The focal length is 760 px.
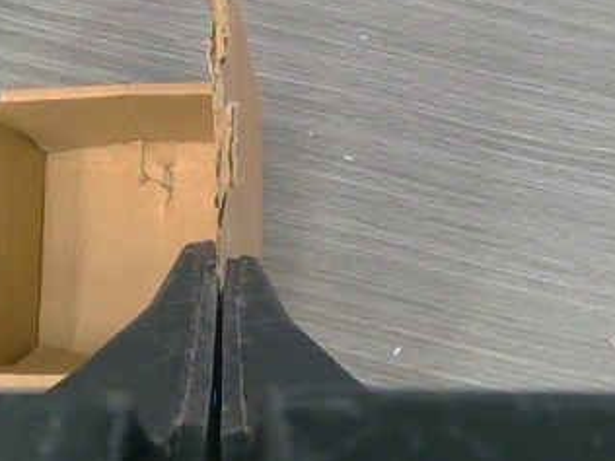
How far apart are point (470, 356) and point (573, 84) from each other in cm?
14.1

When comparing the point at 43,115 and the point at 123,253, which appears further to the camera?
the point at 123,253

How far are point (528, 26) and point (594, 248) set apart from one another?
0.11 meters

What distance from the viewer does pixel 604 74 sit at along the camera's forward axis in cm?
37.6

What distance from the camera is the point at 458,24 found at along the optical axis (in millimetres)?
380

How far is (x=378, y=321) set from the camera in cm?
34.4

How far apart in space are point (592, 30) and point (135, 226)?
24.2 cm

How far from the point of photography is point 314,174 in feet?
1.18

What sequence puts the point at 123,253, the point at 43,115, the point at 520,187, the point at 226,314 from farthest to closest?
1. the point at 520,187
2. the point at 123,253
3. the point at 43,115
4. the point at 226,314

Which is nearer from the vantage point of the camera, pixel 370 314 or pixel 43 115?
pixel 43 115

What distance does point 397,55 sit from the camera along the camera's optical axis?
37.5 cm

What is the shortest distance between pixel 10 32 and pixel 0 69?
21 mm

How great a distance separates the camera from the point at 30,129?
0.32 meters

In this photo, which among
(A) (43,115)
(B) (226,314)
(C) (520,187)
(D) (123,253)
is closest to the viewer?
(B) (226,314)

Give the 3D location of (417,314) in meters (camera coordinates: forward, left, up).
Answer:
(0.346, -0.048, -0.036)

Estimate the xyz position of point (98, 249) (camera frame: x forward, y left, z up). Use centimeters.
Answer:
(33.8, 9.4, -0.9)

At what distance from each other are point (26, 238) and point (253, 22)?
0.504 feet

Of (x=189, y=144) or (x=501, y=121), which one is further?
(x=501, y=121)

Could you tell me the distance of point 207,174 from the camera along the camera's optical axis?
1.111ft

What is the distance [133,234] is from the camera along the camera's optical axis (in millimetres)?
339

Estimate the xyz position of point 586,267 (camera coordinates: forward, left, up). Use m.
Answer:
(0.354, -0.124, -0.016)

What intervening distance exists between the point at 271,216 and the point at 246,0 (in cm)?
11.4

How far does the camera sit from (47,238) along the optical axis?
339mm
